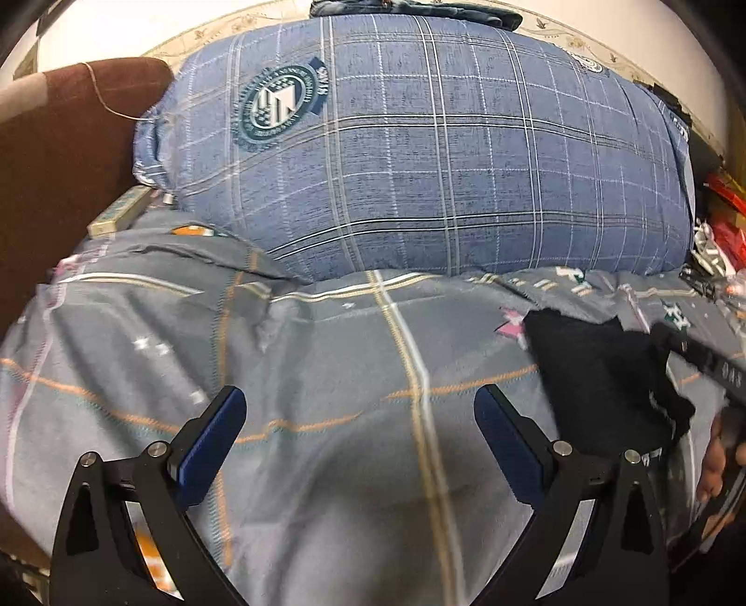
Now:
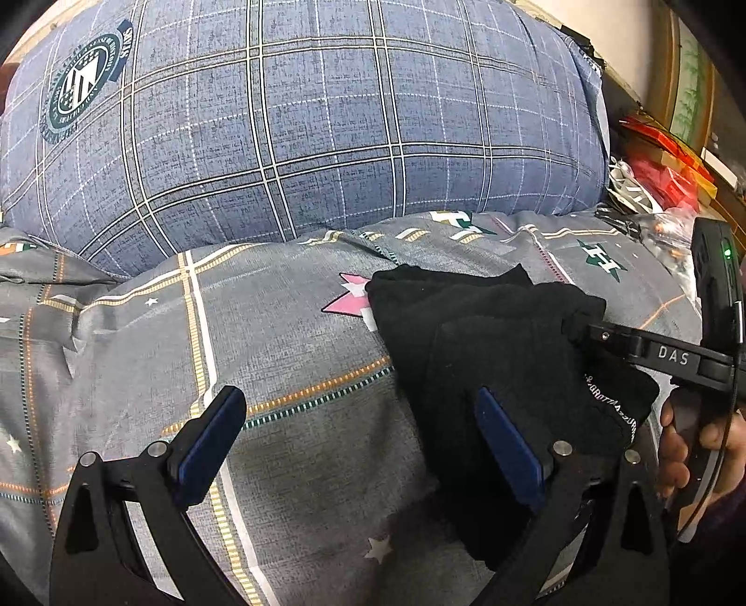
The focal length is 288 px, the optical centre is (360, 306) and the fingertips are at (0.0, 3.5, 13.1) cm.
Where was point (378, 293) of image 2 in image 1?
[533, 324]
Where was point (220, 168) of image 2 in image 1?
[415, 211]
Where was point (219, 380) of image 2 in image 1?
[425, 368]
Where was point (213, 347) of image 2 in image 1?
[417, 346]
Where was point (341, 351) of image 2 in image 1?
[507, 358]
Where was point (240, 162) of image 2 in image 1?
[430, 210]
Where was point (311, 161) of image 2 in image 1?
[480, 218]
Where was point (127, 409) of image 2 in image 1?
[337, 383]
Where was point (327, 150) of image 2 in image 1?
[492, 211]
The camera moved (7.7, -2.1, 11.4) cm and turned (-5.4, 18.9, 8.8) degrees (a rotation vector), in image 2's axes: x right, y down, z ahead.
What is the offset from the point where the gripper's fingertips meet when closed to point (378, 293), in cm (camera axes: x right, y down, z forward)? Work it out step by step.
Match in image 1: (533, 324)
Lens distortion: too large to triangulate
Depth by eye ~ 20.5 cm
Right of the camera = (x - centre x) * depth / focal length = (378 - 360) * 20.5 / 288 = 1.3 cm
Down from the camera = (y - centre y) * depth / focal length = (293 - 306) * 20.5 / 288 = -0.9 cm
Offset = (right, down, depth) - fingertips = (1.3, -0.9, 20.5) - (0.0, 3.5, 13.1) = (1.3, -4.4, 7.4) cm
Would closing now pinch that exact spot? no
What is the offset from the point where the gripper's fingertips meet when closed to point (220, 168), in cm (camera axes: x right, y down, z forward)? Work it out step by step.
Match in image 1: (415, 211)
Lens distortion: too large to triangulate
Depth by eye ~ 25.8 cm
Right of the camera ~ -15.1 cm
Down from the camera ~ -14.9 cm
Offset = (right, down, depth) - fingertips = (-15.1, -14.9, 25.8) - (0.0, 3.5, 13.1) = (-15.1, -18.4, 12.7) cm
Would closing now pinch that exact spot? no
